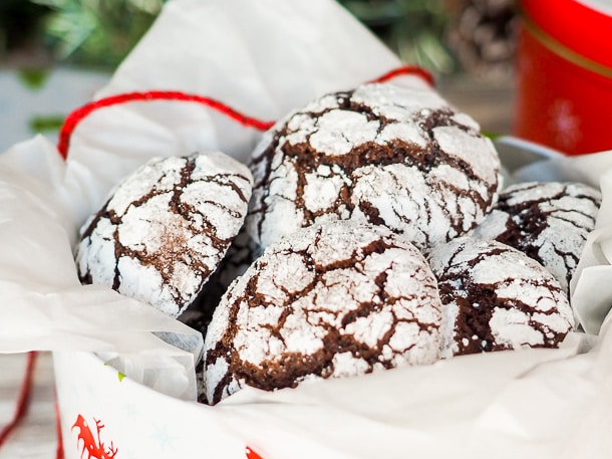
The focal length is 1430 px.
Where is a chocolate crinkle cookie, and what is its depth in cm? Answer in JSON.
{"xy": [375, 167], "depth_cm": 42.4}
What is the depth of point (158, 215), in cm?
41.7
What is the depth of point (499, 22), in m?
0.670
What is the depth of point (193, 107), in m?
0.483
